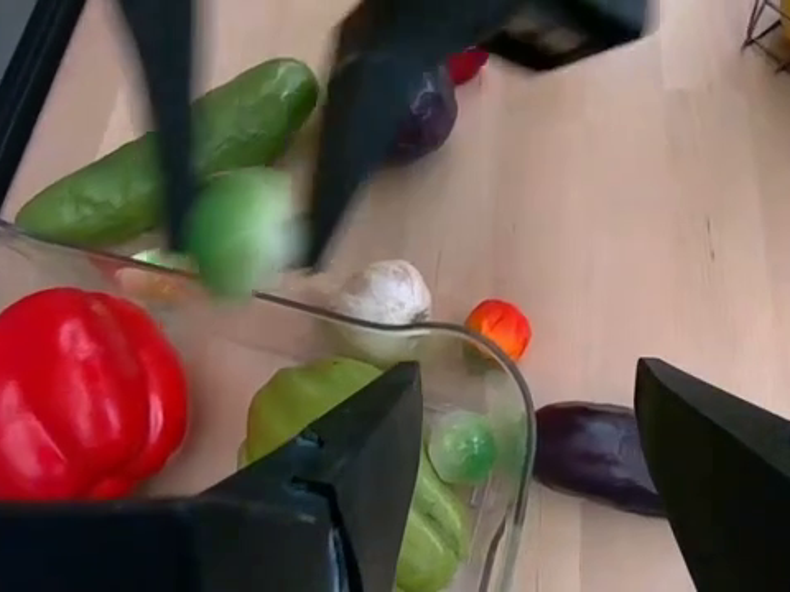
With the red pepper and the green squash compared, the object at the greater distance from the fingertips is the red pepper.
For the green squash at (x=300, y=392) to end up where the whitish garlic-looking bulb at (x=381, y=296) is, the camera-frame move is 1.0 inches right, 1.4 inches up and 1.2 inches forward.
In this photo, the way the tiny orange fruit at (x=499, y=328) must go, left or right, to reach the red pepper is left.
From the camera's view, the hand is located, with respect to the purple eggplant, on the left.
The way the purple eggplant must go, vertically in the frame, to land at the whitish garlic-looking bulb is up.
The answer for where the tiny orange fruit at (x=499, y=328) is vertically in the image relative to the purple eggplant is up.
